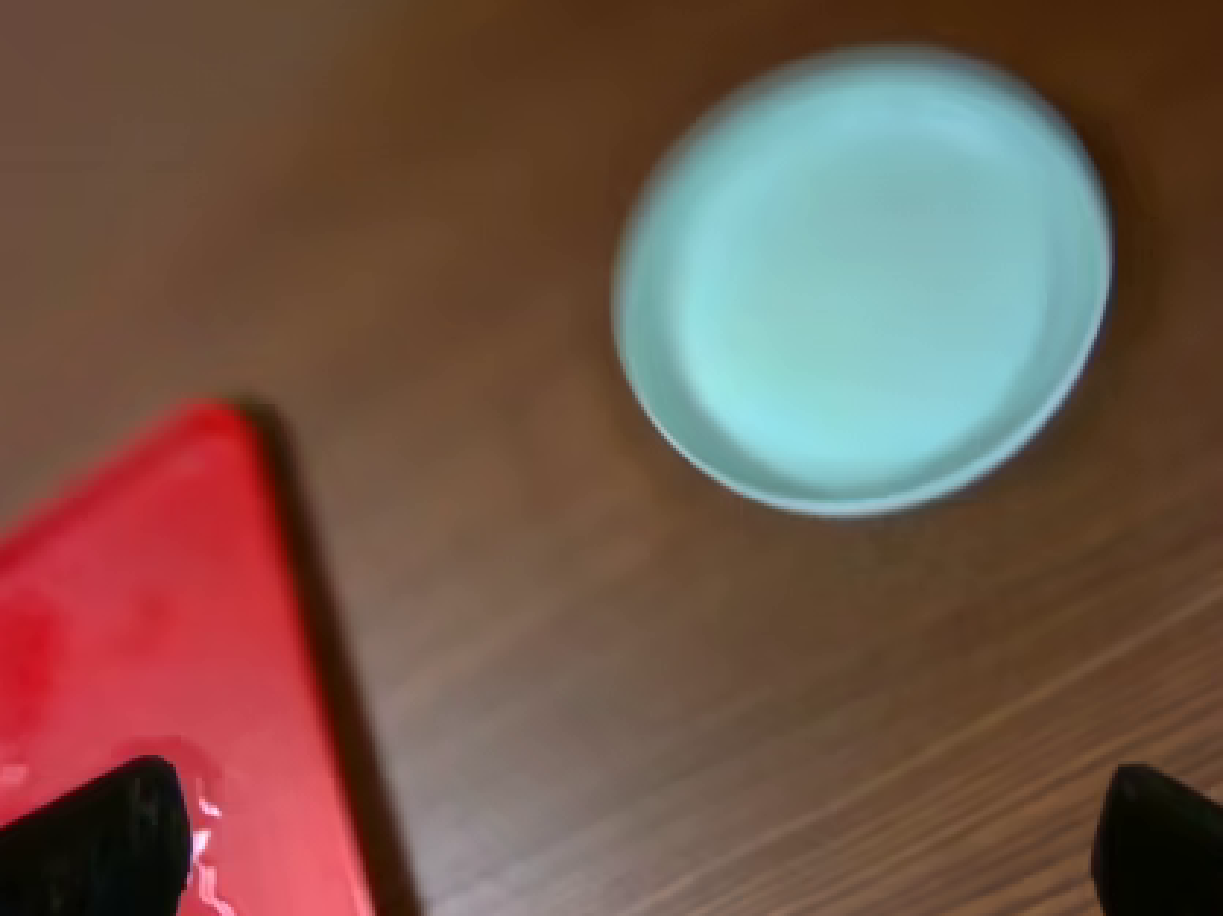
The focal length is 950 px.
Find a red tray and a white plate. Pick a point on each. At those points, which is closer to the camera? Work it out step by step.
Red tray: at (106, 648), depth ~ 51.1 cm
White plate: at (867, 261), depth ~ 38.4 cm
Comparison: 38.4 < 51.1
Closer to the camera: white plate
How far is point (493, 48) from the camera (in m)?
0.513
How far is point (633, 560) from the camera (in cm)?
40.0
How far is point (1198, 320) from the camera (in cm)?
33.4
